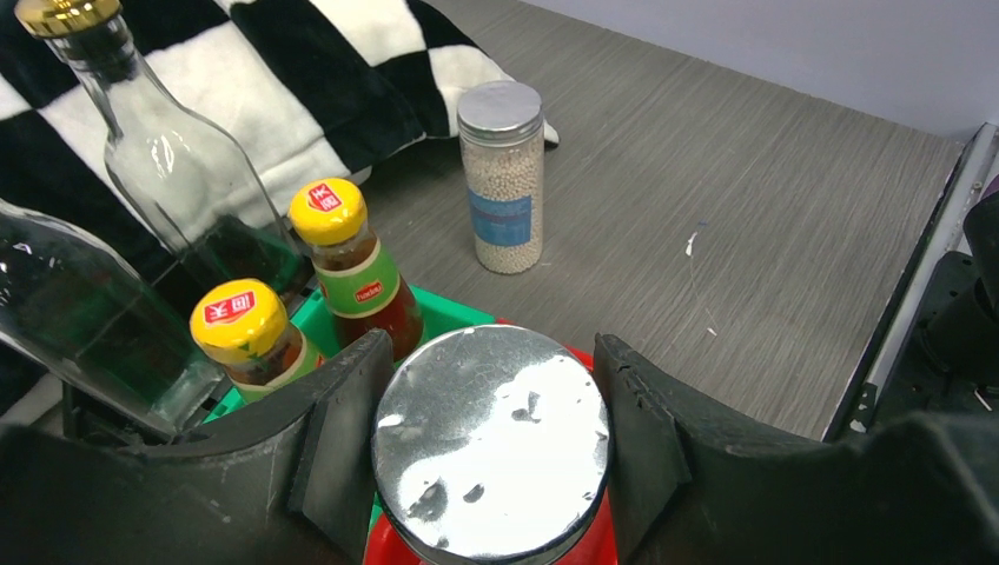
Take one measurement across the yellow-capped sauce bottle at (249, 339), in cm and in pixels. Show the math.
True span ≈ 3.0 cm
Opposite edges: (219, 363), (285, 312)
Apparent span = √((285 − 219)² + (363 − 312)²) = 83 px
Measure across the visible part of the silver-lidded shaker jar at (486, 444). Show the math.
True span ≈ 5.4 cm
Opposite edges: (372, 444), (609, 444)
Apparent span = 609 − 372 = 237 px
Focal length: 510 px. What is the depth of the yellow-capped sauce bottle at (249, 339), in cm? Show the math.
Depth = focal length × true span / apparent span = 510 × 3.0 / 83 = 18.4 cm
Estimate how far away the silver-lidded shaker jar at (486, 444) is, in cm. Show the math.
Depth = focal length × true span / apparent span = 510 × 5.4 / 237 = 11.6 cm
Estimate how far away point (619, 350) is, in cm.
12.7
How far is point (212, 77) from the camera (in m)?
0.355
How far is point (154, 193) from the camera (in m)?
0.250
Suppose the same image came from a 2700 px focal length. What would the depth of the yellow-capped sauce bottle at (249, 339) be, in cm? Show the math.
Depth = focal length × true span / apparent span = 2700 × 3.0 / 83 = 97.6 cm
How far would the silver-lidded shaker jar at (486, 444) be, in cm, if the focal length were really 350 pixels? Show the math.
Depth = focal length × true span / apparent span = 350 × 5.4 / 237 = 8.0 cm
